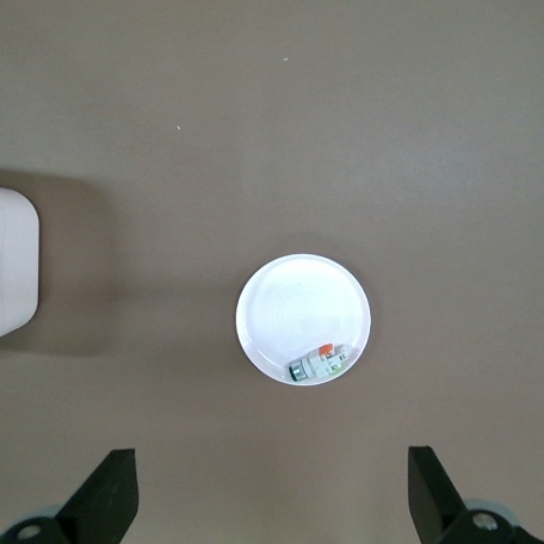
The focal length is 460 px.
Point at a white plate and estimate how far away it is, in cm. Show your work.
Pixel: (283, 300)
Edge pixels: (235, 320), (370, 320)
Size in the image = 370 - 235 = 135 px
Physical size: about 18.5 cm
Distance = focal length * physical size / size in the image = 460 * 18.5 / 135 = 63.0 cm
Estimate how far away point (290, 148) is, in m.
0.62
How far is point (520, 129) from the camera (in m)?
0.60
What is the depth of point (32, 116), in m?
0.63
